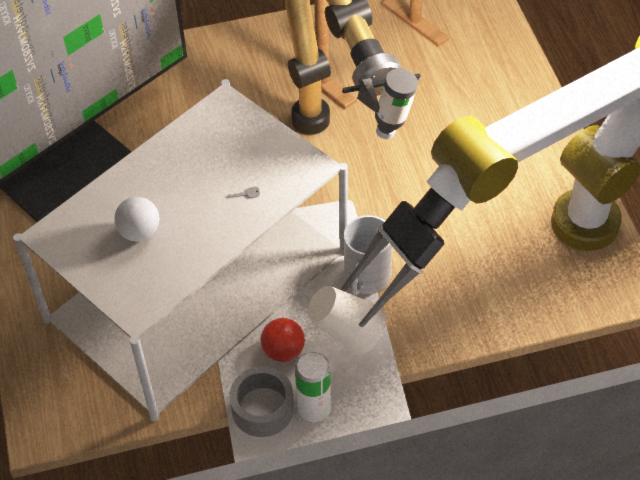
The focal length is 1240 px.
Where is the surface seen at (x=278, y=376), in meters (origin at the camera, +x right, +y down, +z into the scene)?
(-0.065, 0.214, 1.936)

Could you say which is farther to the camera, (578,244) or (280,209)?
(578,244)

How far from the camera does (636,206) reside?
3144 mm

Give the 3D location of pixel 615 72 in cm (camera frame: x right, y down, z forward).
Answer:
(44.5, -25.2, 185.9)

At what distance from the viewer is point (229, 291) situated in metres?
2.08

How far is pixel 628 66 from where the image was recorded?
1862 millimetres

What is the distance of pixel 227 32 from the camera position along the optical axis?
2.46 metres

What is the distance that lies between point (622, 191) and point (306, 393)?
0.63 meters

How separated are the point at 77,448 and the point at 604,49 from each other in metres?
2.13

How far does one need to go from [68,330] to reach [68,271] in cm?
23.4

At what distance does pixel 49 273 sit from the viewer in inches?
83.50

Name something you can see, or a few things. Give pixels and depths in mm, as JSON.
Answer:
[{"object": "ball", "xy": [136, 219], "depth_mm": 1817}, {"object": "can", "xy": [313, 387], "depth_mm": 1846}]

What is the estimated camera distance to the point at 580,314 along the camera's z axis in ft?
6.74

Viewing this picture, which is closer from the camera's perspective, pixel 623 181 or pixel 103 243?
pixel 103 243

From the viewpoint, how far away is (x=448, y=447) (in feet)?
4.63

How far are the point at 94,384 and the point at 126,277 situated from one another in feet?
0.83

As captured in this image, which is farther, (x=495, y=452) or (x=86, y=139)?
(x=86, y=139)

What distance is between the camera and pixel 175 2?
2.20m
